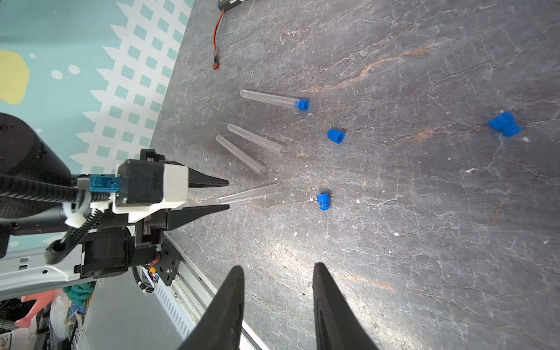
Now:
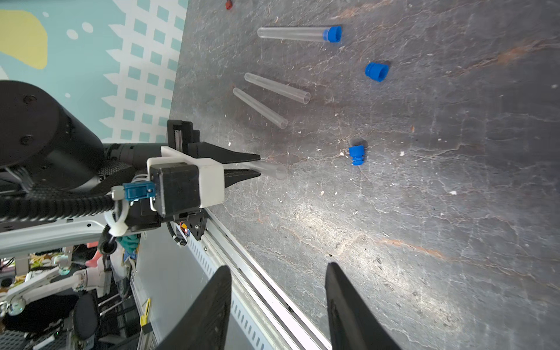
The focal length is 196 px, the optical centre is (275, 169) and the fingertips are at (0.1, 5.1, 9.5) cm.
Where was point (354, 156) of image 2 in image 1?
[321, 202]
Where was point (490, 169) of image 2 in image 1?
[418, 216]
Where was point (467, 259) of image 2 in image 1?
[411, 290]
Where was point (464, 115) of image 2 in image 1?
[398, 174]
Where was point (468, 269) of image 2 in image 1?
[412, 299]
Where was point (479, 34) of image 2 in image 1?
[402, 118]
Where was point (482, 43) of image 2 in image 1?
[404, 125]
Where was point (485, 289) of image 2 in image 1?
[425, 316]
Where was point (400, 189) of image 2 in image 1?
[358, 231]
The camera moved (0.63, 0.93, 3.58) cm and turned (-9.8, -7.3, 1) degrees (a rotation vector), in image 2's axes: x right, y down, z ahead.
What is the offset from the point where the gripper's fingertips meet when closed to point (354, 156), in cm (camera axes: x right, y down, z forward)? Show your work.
Match in image 1: (321, 202)
Lens distortion: small, but non-square pixels can throw off triangulation
Depth by eye ≈ 22.5 cm
Right of the camera = (x − centre x) × depth / focal length = (354 − 275) × 22.5 / 196 = 9.1 cm
Down from the camera = (y − centre y) × depth / focal length = (156 − 169) × 22.5 / 196 = -1.5 cm
From the fingertips = (right, down, depth) − fingertips = (9.1, -1.5, 22.5) − (0.1, 5.1, 9.5) = (9.0, -6.6, 13.0) cm
If I closed now, would that point be between the fingertips? no
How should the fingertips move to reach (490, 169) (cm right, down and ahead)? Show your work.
Match in image 1: (418, 216)
Lens distortion: small
Without the rotation = (418, 216) rotated by (9.8, 7.3, -1) degrees = (456, 182)
Shift in x = 456 − 490 = -34 px
Pixels from centre = 456 − 275 = 181 px
Depth = (focal length × move right − pixels from centre × move ahead) / shift = (196 × 0.63 − 181 × 3.58) / (-34) = (123.48 − 647.98) / (-34) = -524.5 / (-34) = 15.4 cm
Right of the camera = (x − centre x) × depth / focal length = (490 − 275) × 15.4 / 196 = 16.9 cm
Down from the camera = (y − centre y) × depth / focal length = (169 − 169) × 15.4 / 196 = 0.0 cm
From the fingertips = (right, down, depth) − fingertips = (16.9, 0.0, 15.4) − (0.1, 5.1, 9.5) = (16.8, -5.1, 5.9) cm
If I closed now, would that point be between the fingertips? no
